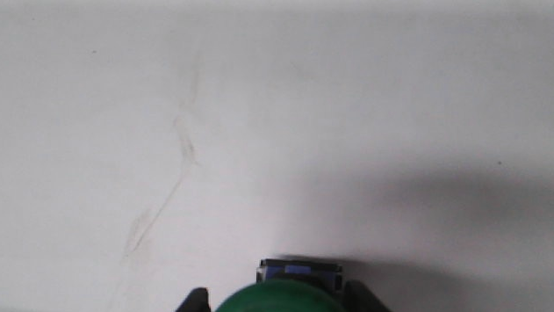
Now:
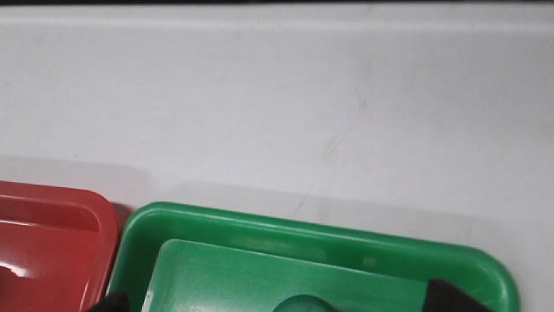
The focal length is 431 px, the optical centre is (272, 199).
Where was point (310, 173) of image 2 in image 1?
[106, 280]
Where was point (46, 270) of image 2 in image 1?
out of view
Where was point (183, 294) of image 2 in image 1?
out of view
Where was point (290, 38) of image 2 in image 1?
[59, 18]
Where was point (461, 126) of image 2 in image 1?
[345, 191]
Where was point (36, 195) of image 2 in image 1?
out of view
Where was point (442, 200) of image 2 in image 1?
out of view
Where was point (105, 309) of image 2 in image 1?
on the gripper
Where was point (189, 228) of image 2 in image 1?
out of view
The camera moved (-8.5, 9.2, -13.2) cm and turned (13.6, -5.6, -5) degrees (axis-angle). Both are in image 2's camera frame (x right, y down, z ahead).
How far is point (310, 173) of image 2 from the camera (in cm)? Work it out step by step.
In image 1: (106, 280)
Lens distortion: small
Corrected for the turn = (106, 280) rotated by (-13.6, 5.6, 5) degrees = (132, 374)
Shift in y = 374 - 173 = 201 px
Pixels from centre = 374 - 199 = 175 px
Depth = (focal length · move down - pixels from centre · move ahead) / shift = (431 · 9.2 - 175 · (-13.2)) / 201 = (3965.2 - (-2310)) / 201 = 6275.2 / 201 = 31.2 cm
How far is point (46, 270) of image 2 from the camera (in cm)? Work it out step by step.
In image 1: out of view, so can't triangulate
Depth ≈ 33.2 cm
